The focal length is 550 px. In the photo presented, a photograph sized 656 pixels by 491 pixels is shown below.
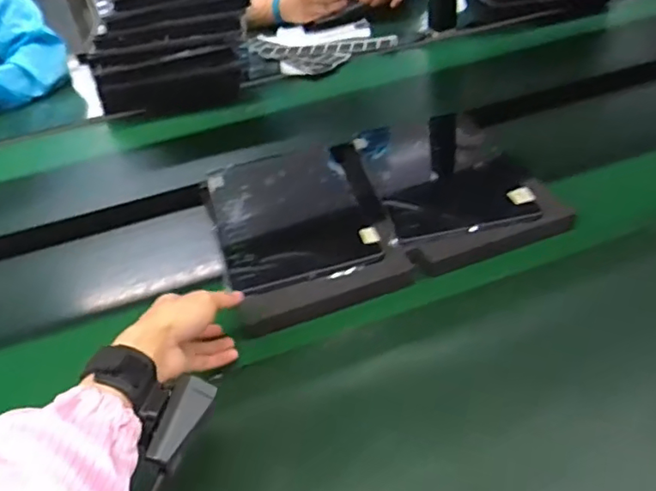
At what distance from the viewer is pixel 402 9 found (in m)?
1.251

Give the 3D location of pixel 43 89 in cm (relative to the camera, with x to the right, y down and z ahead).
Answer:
(-55.8, -30.5, 108.3)

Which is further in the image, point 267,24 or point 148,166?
point 267,24

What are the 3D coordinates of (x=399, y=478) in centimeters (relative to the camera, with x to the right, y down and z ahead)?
(5.9, 19.1, 45.4)

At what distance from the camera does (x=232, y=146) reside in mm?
943

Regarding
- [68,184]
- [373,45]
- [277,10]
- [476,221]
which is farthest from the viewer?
[277,10]

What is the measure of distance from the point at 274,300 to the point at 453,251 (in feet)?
0.654

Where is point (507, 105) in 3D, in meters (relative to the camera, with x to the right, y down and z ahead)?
(0.280, -0.218, 0.859)

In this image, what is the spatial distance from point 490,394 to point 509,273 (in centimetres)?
18.4

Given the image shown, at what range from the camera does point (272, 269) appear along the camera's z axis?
594 millimetres

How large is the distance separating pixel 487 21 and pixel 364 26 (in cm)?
25.4

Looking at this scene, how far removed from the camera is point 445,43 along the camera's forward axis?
109.3cm

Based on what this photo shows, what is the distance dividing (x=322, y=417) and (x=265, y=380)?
0.067 meters

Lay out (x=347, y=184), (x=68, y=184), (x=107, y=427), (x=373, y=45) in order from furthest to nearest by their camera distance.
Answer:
(x=373, y=45) > (x=68, y=184) > (x=347, y=184) > (x=107, y=427)

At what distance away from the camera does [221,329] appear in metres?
0.558

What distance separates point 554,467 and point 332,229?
0.324 m

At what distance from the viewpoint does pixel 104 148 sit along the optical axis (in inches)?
37.12

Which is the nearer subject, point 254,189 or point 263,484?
point 263,484

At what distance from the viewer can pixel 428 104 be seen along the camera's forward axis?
1111 millimetres

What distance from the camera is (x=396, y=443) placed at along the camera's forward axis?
0.468 meters

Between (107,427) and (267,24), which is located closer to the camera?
(107,427)

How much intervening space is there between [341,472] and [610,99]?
0.682 m

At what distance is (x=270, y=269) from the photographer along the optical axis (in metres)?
0.593
